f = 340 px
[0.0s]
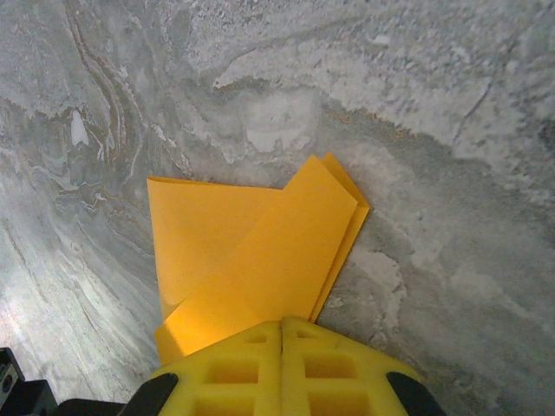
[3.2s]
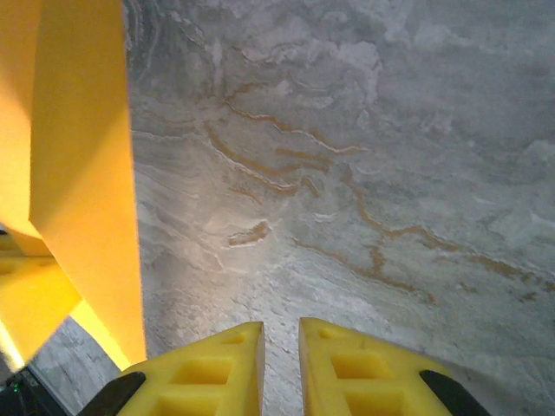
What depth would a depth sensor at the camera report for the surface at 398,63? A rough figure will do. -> 88mm
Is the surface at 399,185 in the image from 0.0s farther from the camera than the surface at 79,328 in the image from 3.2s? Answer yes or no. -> no
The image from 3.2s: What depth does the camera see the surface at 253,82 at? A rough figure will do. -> 121mm
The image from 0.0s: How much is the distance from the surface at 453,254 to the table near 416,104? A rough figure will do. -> 29mm
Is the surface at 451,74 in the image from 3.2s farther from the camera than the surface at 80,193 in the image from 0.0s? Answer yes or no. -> no
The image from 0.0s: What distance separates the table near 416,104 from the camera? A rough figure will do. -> 64mm
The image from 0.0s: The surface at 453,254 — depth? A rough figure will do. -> 64mm
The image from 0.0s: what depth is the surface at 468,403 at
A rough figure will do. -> 66mm
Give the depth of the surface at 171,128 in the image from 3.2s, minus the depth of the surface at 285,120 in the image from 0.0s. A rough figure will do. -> 71mm
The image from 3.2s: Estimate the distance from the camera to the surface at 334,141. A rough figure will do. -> 104mm
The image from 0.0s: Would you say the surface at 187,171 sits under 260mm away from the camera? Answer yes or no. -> yes
